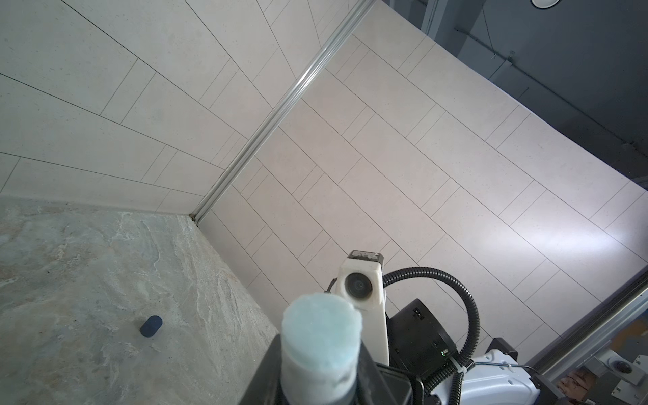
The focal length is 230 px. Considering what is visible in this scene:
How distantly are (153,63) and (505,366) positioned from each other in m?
0.782

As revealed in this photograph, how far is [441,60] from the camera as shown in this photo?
0.700 metres

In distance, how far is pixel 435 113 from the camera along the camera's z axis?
69.6 cm

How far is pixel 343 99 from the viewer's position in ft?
2.498

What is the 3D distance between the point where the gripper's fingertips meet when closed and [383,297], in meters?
0.102

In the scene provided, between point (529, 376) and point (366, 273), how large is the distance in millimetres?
346

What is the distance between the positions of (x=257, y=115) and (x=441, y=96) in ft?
1.920

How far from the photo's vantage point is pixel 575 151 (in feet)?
2.000

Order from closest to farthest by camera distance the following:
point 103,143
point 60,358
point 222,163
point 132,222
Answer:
1. point 60,358
2. point 103,143
3. point 132,222
4. point 222,163

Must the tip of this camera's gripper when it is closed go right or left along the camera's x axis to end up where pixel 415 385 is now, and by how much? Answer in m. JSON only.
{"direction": "right", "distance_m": 0.082}

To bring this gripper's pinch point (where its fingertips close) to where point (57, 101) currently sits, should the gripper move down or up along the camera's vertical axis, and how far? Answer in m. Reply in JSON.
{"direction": "up", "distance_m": 0.235}

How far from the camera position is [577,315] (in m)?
0.585

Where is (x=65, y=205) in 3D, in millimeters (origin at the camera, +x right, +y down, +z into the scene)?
(-525, -22, 481)

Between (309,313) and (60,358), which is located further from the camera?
(60,358)

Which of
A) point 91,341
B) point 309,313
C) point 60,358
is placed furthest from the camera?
point 91,341

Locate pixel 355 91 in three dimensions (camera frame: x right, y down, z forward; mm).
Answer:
(143, -387, 754)

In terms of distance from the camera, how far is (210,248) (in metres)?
0.755

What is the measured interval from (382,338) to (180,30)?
0.602m

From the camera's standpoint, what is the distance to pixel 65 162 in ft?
1.492

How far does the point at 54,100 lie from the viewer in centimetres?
38.6

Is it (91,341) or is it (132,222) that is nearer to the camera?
(91,341)

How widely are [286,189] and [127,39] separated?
1.632 ft

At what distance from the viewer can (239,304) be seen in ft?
2.129

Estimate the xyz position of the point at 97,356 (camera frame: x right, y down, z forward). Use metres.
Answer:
(-0.319, 0.195, 0.334)

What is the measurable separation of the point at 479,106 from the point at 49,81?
974 millimetres

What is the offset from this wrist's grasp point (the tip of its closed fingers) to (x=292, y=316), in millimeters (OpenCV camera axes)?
(-5, -22, -25)

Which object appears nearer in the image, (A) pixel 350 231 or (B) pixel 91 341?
(B) pixel 91 341
